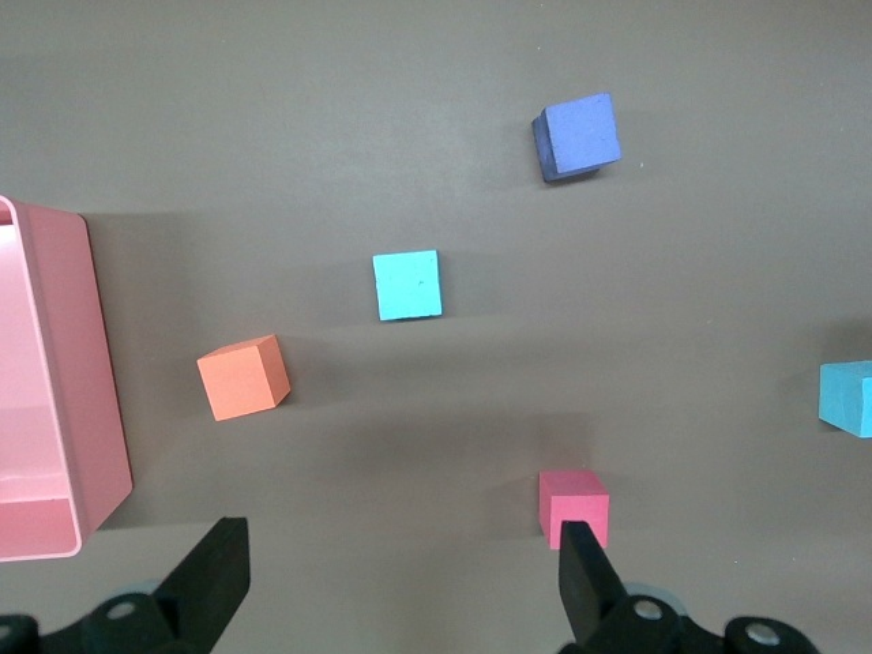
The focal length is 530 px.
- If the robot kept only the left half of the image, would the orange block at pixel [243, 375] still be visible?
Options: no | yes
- yes
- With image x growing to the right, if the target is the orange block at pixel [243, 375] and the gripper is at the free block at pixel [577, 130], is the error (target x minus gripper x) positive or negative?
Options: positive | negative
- negative
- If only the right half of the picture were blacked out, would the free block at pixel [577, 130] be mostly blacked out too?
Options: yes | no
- yes
